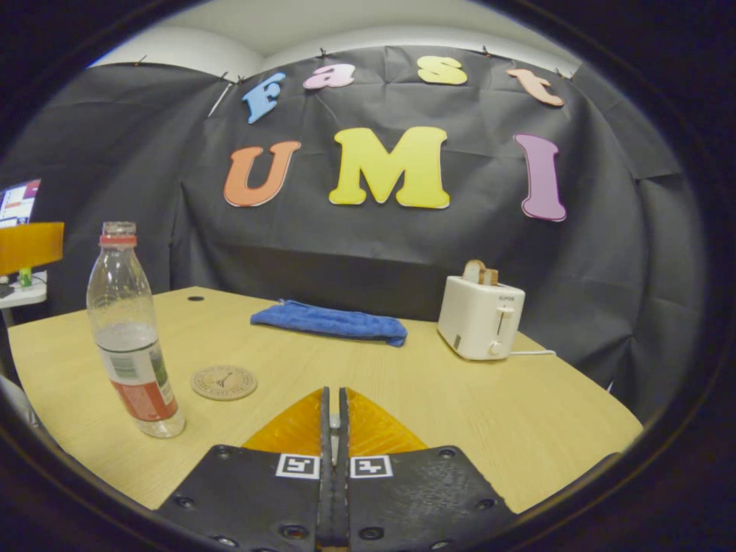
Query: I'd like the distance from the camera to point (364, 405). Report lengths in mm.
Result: around 118 mm
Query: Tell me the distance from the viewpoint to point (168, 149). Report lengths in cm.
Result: around 68.1 cm
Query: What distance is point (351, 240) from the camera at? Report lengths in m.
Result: around 0.694 m
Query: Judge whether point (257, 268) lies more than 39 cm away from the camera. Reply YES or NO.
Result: YES
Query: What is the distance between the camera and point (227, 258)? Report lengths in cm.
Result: around 77.9 cm
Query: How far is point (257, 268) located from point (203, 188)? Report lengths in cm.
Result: around 50.5 cm
